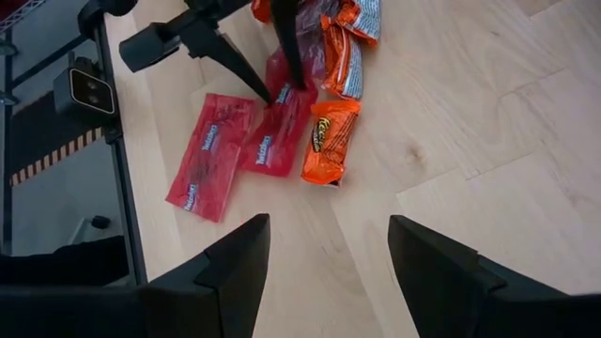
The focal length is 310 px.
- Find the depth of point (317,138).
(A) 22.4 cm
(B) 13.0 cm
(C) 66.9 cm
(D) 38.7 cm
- (A)
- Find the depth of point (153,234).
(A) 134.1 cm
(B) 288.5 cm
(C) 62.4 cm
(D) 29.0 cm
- (D)
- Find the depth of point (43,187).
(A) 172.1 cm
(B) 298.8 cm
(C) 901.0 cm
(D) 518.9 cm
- (A)
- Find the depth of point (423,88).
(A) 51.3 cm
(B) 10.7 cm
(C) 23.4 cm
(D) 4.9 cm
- (C)
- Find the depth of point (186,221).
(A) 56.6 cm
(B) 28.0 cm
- (B)
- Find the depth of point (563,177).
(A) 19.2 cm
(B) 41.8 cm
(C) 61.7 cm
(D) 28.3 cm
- (A)
